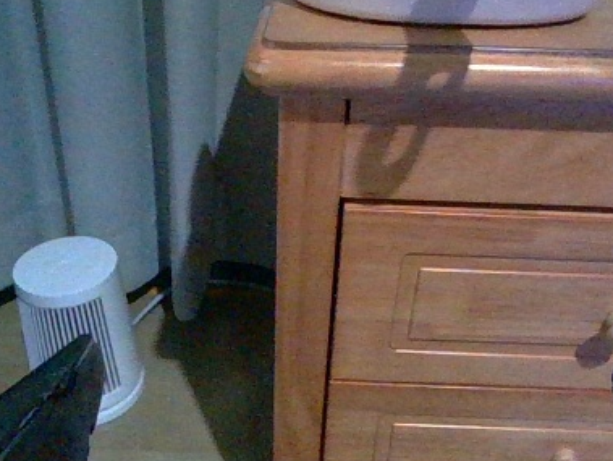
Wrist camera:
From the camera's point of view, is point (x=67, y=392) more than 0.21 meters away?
no
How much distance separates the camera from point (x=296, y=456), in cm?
50.5 centimeters
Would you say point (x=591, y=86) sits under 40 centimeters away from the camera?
yes
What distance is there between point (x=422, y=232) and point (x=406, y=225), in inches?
0.4 inches
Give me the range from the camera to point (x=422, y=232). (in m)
0.380 meters
